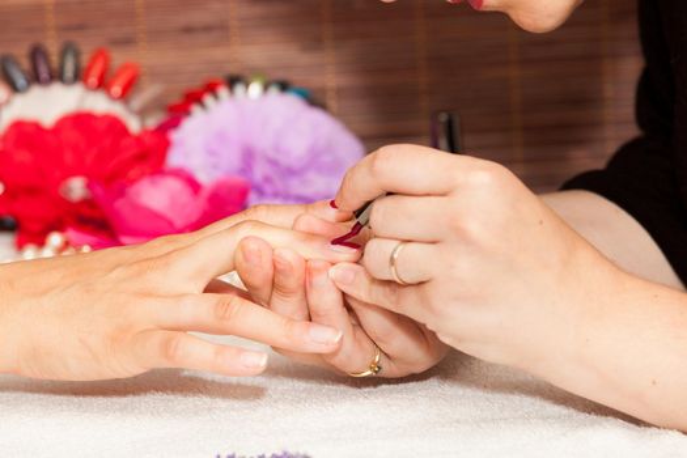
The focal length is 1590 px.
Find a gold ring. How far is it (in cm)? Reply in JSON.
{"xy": [394, 263], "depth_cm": 65.7}
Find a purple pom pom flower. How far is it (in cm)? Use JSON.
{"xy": [267, 148], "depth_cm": 104.1}
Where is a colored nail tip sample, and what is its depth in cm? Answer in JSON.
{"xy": [70, 63], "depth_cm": 117.4}
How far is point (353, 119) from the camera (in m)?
1.21
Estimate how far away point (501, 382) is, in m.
0.72
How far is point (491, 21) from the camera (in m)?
1.18
